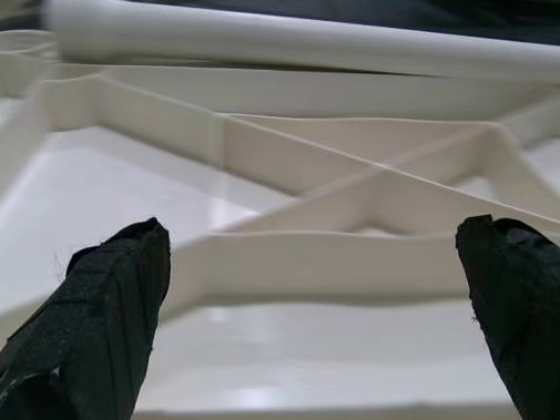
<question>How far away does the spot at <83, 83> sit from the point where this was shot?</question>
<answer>294 mm</answer>
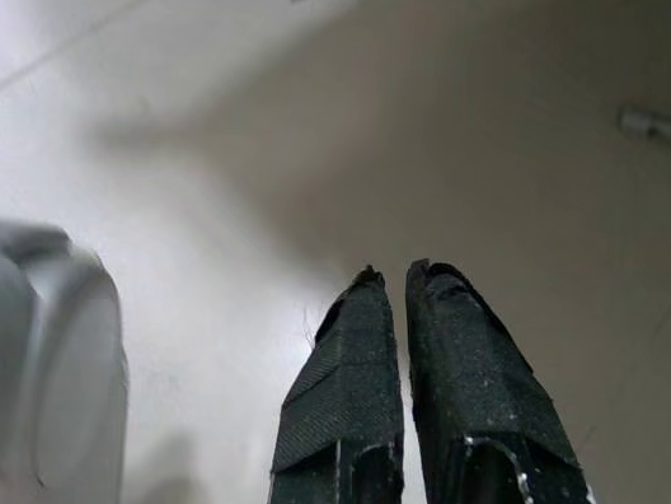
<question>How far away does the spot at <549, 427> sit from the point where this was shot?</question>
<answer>63 mm</answer>
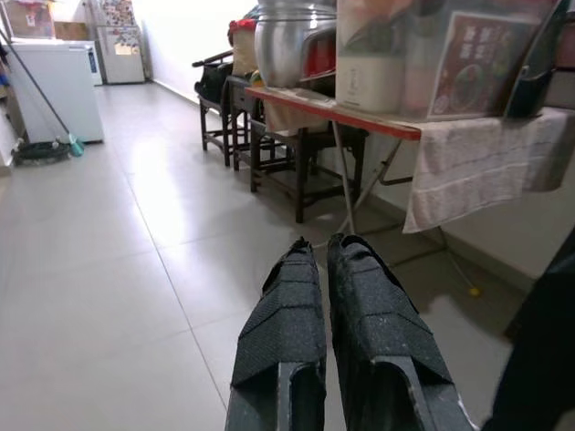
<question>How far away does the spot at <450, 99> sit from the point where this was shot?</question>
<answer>779 mm</answer>
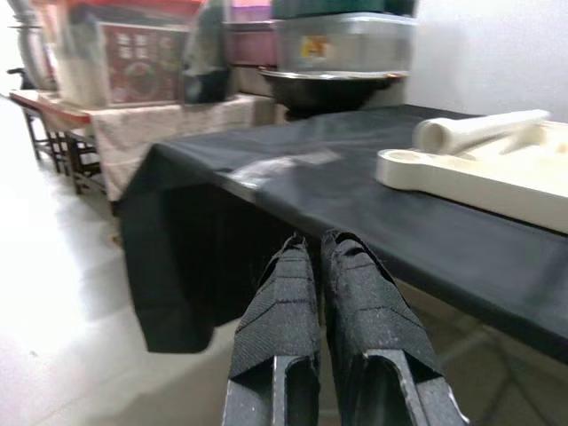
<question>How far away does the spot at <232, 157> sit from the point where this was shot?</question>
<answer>549 mm</answer>
